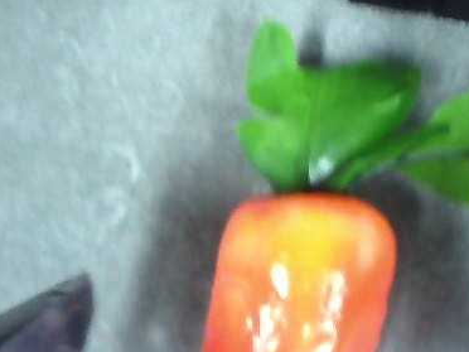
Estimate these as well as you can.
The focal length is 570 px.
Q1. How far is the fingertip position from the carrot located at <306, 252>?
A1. Around 2 cm

